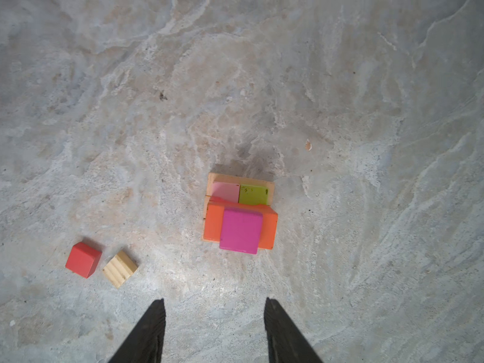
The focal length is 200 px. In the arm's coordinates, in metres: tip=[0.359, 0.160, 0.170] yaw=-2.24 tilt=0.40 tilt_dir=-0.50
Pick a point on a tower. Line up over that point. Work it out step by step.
Tower: pixel (212, 223)
Spot straight below the gripper: (221, 229)
Gap right in the image ≈ -0.005 m
Gap up in the image ≈ 0.023 m
Image right, in the arm's axes = (cos(yaw), sin(yaw)) = (cos(-2.24), sin(-2.24)) = (-0.620, -0.784)
Image up, in the arm's axes = (-sin(yaw), cos(yaw)) = (0.784, -0.620)
Move = gap right · image right + gap up · image up = -0.005 · (-0.620, -0.784) + 0.023 · (0.784, -0.620) = (0.021, -0.010) m
Goal = tip + move = (0.359, 0.160) + (0.021, -0.010) = (0.380, 0.150) m
Length of the move = √(0.021² + (-0.010)²) = 0.023 m
Lined up already (within 0.02 m)? 0.023 ≥ 0.02, so no
